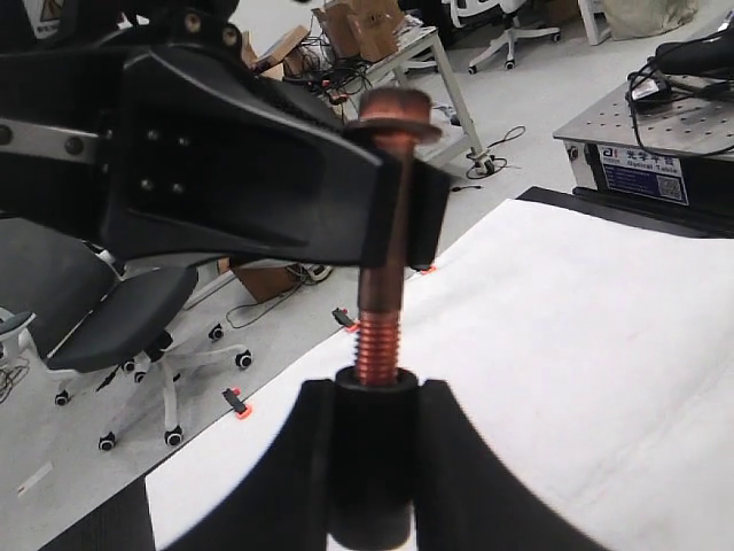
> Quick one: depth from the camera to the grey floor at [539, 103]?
In this image, the depth of the grey floor at [539, 103] is roughly 117.7 in.
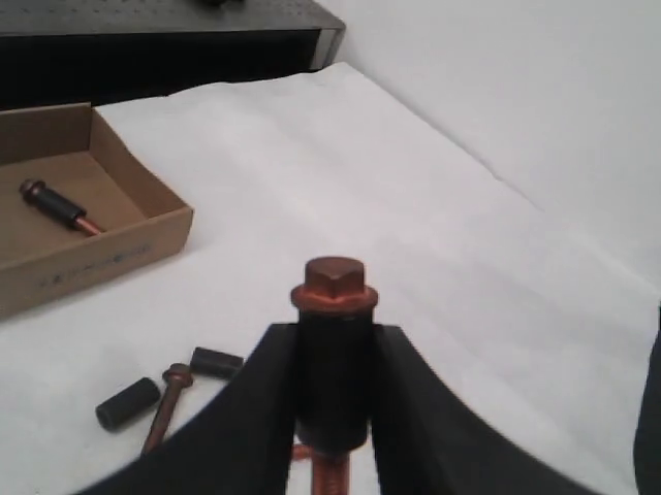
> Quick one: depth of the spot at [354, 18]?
In this image, the depth of the spot at [354, 18] is roughly 31.0 in.
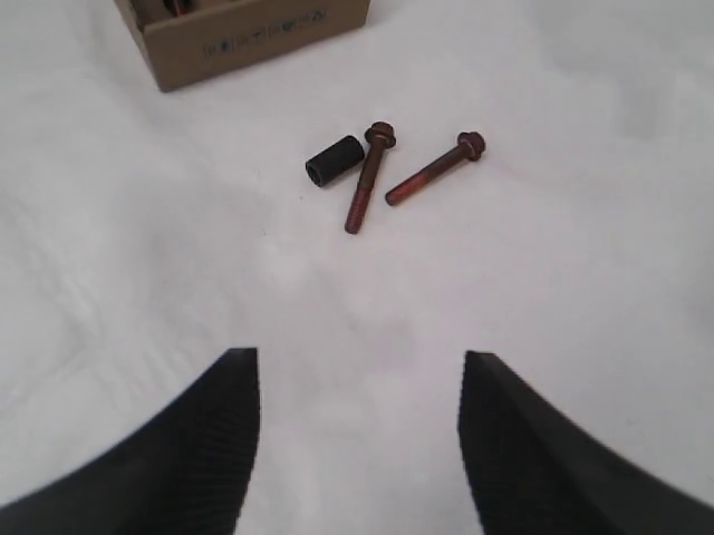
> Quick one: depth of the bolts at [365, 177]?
In this image, the depth of the bolts at [365, 177] is roughly 12.4 in.
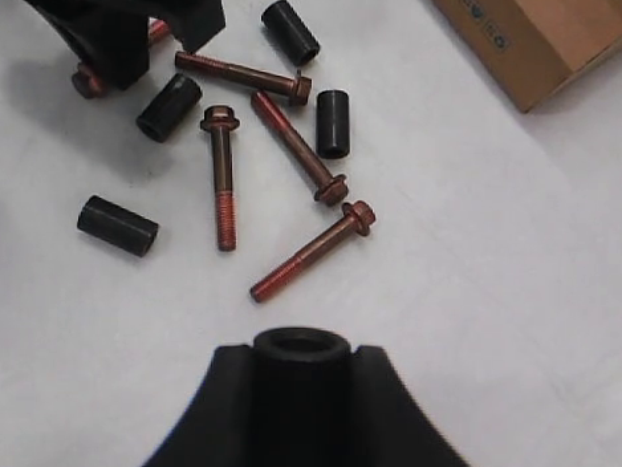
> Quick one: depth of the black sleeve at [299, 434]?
In this image, the depth of the black sleeve at [299, 434] is roughly 4.2 in.
